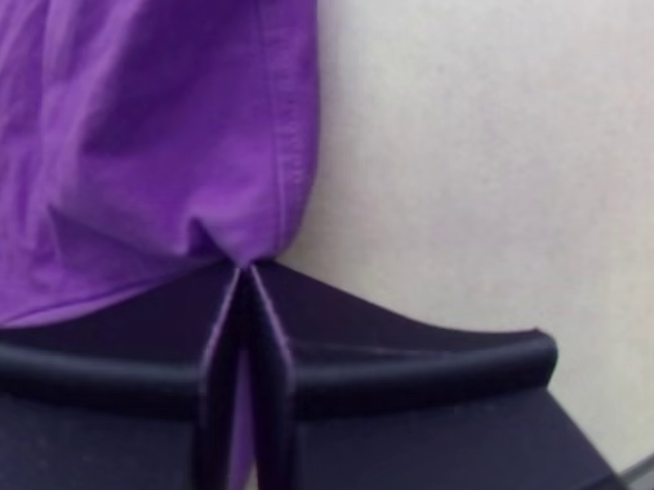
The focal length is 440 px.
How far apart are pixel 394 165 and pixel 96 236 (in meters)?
0.090

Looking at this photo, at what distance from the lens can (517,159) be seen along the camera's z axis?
0.387ft

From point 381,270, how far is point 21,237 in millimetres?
124

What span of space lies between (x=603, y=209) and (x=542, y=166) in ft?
0.084

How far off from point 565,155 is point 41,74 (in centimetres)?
17.3

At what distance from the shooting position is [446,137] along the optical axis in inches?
4.70

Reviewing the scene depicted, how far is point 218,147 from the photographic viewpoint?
0.360 ft

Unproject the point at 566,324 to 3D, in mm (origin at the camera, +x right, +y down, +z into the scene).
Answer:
(76, 28, 124)

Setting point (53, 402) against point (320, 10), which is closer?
point (53, 402)

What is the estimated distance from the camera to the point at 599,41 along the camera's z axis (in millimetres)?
109

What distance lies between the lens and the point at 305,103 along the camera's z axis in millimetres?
109

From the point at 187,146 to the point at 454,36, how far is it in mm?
82

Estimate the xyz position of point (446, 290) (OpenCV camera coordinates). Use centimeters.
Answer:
(3.5, 1.4, 12.6)

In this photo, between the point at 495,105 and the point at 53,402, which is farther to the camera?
the point at 495,105

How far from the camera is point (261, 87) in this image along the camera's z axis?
108 mm

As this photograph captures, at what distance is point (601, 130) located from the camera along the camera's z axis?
0.113m

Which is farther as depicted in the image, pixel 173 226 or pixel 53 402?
pixel 173 226

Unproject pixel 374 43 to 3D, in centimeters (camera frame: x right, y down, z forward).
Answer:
(1.5, -5.7, 11.7)

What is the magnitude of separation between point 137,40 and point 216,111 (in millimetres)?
28

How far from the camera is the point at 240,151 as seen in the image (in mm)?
109

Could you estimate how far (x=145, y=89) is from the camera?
0.101m
